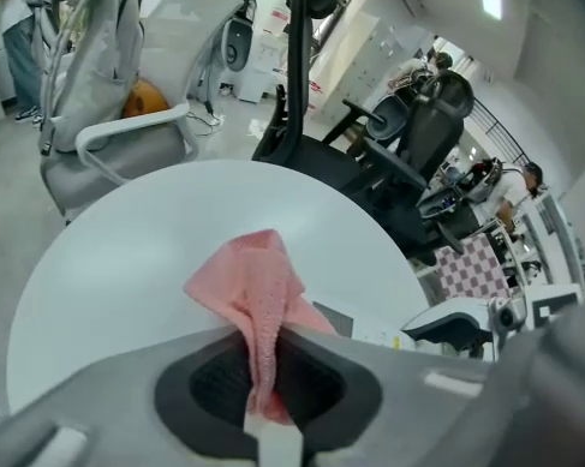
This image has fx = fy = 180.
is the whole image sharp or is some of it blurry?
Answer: Some of it is blurry, especially the gripper parts along the bottom edge.
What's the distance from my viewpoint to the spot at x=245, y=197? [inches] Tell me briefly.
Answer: Somewhere near 7.6in.
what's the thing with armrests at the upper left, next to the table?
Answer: a grey office chair
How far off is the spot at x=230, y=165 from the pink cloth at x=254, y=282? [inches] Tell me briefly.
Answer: They're about 6.6in apart.
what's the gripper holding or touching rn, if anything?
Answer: a pink cloth
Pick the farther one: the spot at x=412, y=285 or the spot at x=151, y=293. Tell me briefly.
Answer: The spot at x=412, y=285 is more distant.
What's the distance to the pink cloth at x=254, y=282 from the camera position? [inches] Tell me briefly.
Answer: The depth is 3.8in.
